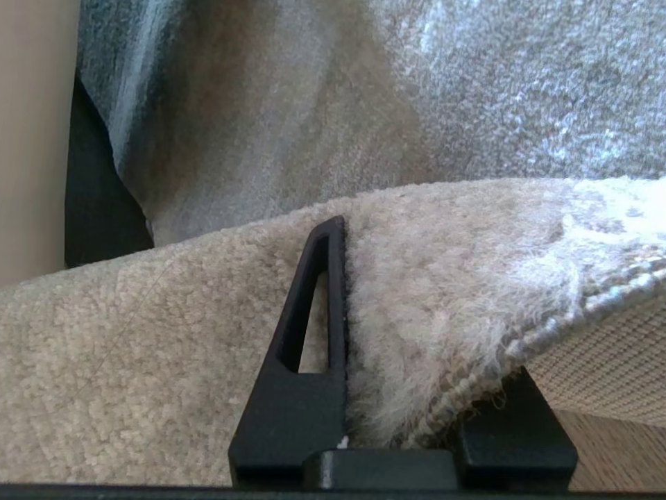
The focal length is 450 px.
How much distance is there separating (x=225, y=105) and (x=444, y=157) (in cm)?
25.4

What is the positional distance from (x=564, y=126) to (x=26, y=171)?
298mm

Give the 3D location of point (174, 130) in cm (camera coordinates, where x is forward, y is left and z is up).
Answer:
(51.8, 18.6, 13.9)

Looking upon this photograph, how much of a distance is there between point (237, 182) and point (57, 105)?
0.19 metres

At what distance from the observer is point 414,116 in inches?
10.57

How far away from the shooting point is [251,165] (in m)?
0.41

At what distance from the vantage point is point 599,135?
196 mm

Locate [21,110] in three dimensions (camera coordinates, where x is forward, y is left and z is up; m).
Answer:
(0.239, 0.169, 0.075)

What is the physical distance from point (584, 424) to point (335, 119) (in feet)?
0.81

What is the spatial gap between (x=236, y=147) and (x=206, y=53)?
10.7 centimetres

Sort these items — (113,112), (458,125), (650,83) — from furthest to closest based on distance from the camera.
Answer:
1. (113,112)
2. (458,125)
3. (650,83)

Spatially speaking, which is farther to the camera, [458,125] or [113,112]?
[113,112]

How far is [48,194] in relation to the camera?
0.28 metres

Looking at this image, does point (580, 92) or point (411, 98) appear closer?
point (580, 92)

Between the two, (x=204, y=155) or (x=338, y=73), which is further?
(x=204, y=155)

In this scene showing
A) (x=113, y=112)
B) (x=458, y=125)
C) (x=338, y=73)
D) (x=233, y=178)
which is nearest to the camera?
(x=458, y=125)

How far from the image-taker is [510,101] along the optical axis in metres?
0.22

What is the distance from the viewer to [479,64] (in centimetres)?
23.3

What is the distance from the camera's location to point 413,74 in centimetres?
26.6

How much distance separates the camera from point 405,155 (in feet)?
0.91

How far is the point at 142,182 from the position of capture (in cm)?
61.2

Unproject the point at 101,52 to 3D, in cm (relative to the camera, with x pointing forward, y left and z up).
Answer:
(67.4, 35.3, 30.2)
